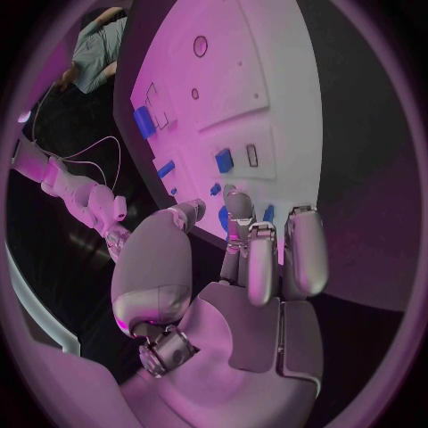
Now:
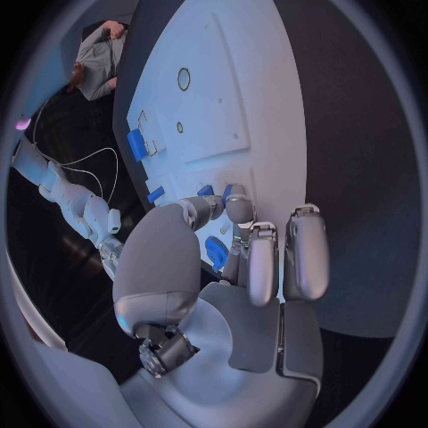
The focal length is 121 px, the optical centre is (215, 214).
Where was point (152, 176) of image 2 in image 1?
[159, 154]
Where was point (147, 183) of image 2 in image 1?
[154, 161]
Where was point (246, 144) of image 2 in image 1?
[266, 103]
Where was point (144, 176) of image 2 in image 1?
[150, 155]
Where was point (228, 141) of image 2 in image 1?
[248, 101]
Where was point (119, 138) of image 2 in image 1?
[120, 124]
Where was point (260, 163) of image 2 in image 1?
[280, 122]
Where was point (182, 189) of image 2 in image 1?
[194, 160]
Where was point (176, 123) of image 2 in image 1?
[190, 90]
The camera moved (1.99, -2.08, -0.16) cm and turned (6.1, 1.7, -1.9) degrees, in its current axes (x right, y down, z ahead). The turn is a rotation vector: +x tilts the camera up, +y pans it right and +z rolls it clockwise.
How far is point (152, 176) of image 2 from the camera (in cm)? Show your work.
Same point in image 1: (159, 154)
Lens distortion: too large to triangulate
Depth ~ 30.0 cm
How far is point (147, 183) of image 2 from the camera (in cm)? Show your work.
Same point in image 1: (154, 161)
Lens distortion: too large to triangulate
Depth ~ 31.9 cm
